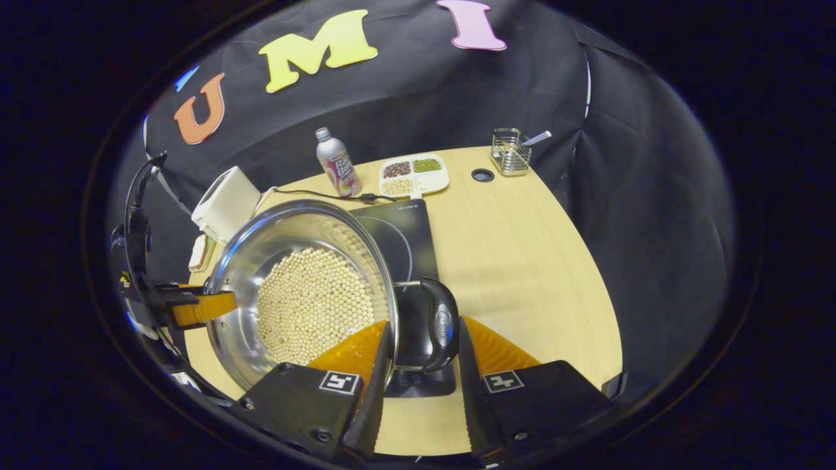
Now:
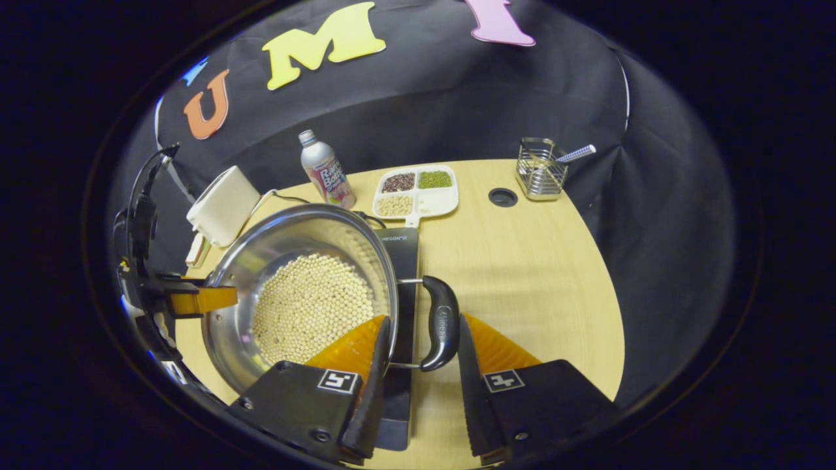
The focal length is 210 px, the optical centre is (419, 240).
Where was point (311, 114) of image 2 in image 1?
[309, 115]
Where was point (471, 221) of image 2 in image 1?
[461, 195]
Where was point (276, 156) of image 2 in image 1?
[275, 155]
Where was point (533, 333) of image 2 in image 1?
[516, 271]
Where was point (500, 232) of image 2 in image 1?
[481, 201]
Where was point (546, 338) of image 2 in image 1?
[527, 274]
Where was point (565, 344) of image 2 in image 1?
[544, 279]
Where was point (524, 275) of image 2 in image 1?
[502, 230]
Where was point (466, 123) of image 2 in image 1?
[448, 118]
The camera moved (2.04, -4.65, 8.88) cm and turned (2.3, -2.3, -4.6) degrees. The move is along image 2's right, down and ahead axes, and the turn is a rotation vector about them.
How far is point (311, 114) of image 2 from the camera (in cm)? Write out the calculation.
Match in image 1: (309, 115)
Lens distortion: too large to triangulate
Depth ≈ 42.3 cm
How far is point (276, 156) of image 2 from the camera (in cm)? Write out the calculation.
Match in image 1: (275, 155)
Lens distortion: too large to triangulate
Depth ≈ 47.0 cm
